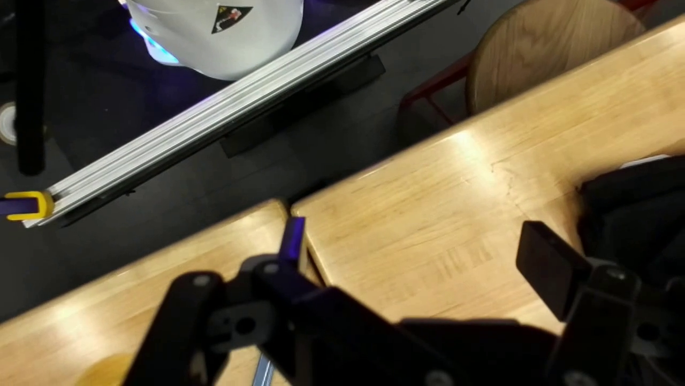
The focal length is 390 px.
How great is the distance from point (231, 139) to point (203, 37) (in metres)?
1.097

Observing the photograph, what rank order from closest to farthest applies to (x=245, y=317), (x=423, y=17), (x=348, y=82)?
(x=245, y=317) < (x=423, y=17) < (x=348, y=82)

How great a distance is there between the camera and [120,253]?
4.805ft

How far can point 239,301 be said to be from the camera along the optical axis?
0.363 ft

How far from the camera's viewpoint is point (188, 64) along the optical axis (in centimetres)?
39.3

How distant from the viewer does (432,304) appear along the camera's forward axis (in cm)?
37.1

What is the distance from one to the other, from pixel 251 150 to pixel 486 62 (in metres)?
0.955

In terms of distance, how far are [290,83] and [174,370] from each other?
35.2cm

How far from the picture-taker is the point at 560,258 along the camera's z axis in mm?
132

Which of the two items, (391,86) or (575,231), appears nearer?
(575,231)

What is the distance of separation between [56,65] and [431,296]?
1.517 feet

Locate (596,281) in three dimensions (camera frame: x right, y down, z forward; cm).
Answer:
(7.2, 2.5, 11.2)

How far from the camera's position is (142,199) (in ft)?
4.744

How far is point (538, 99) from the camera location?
356 millimetres

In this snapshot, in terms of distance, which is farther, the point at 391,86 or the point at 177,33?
the point at 391,86

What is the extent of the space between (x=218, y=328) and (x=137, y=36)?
0.420m

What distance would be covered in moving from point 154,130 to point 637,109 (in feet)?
1.506

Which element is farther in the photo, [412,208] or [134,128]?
[134,128]

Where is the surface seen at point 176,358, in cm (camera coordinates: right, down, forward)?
(-3.4, 3.4, 8.1)

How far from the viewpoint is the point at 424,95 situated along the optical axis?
3.570ft

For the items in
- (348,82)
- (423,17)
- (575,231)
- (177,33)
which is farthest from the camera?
(348,82)

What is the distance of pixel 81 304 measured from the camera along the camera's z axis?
0.377 meters

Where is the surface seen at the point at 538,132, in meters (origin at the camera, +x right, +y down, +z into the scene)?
(0.178, -0.056, 0.359)
